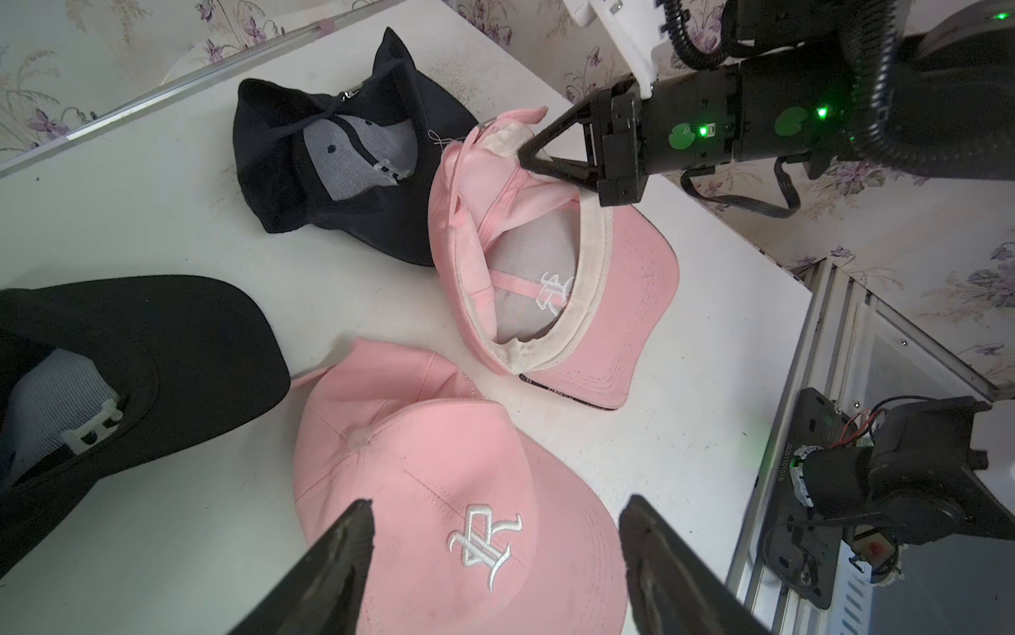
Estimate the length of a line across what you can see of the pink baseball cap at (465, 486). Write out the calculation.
Actual size ≈ 22.5 cm
Opposite edges: (294, 486), (587, 486)
Size in the image = 587 − 294 = 293 px
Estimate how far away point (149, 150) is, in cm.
35.1
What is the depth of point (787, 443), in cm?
38.6
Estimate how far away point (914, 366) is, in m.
0.479
